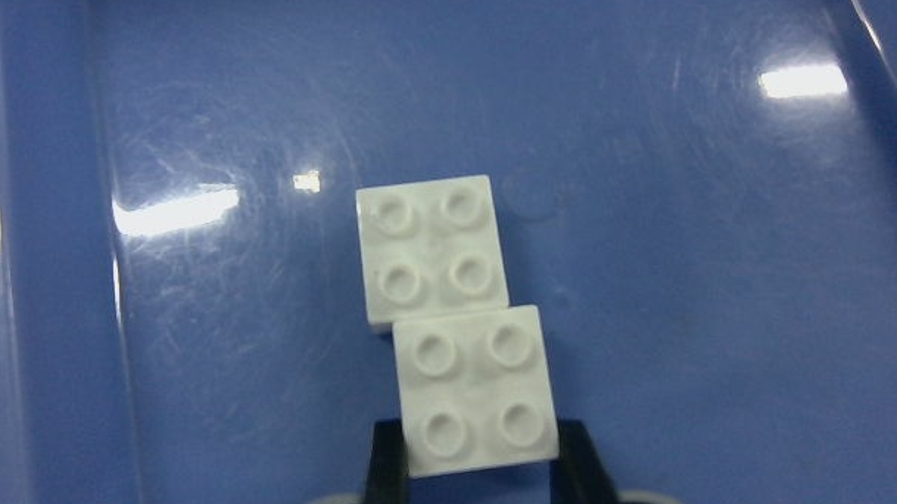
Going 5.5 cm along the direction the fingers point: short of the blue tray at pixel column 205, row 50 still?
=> No.
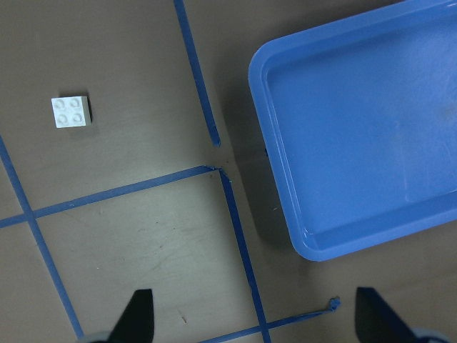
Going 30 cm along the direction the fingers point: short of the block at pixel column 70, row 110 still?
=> No.
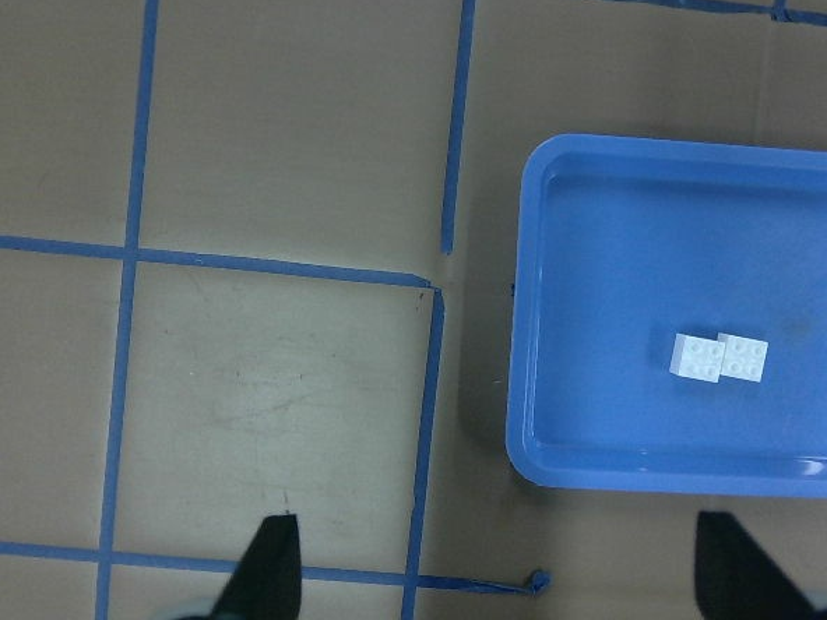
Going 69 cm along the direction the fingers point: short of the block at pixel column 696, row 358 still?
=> No.
